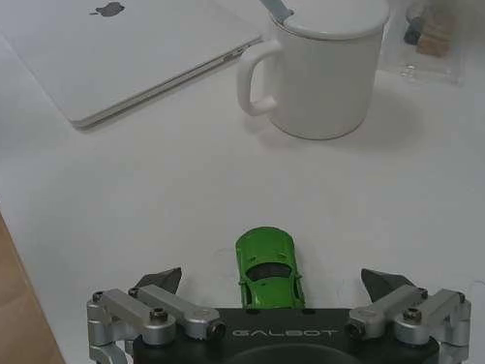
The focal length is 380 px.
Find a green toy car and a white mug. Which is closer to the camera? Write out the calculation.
Green toy car: pixel (269, 267), depth ≈ 22.8 cm
White mug: pixel (318, 61), depth ≈ 26.3 cm
Depths: 22.8 < 26.3
Answer: green toy car
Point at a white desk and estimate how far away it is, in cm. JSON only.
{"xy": [133, 197], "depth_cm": 28.6}
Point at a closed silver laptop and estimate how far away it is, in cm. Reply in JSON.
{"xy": [113, 32], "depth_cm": 40.6}
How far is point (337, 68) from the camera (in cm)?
26.6
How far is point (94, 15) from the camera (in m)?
0.427
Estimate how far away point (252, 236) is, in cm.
24.3
